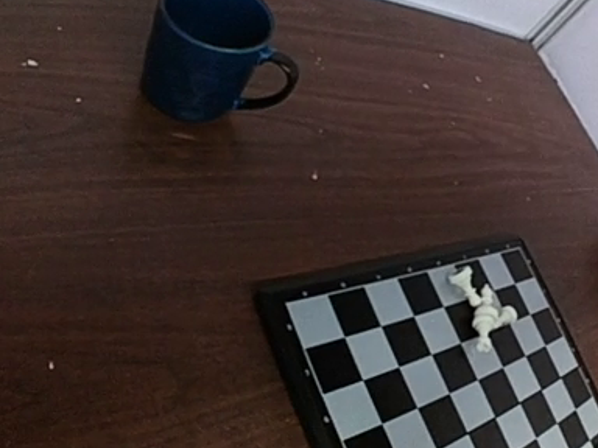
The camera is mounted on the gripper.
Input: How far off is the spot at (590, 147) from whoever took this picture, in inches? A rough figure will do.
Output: 27 in
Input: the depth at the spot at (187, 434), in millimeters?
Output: 288 mm
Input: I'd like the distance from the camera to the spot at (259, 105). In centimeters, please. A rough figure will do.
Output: 40 cm
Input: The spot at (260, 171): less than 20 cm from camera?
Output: no
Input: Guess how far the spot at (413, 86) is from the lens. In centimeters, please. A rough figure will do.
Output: 56 cm
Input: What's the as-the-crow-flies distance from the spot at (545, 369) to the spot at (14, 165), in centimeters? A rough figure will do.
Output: 44 cm
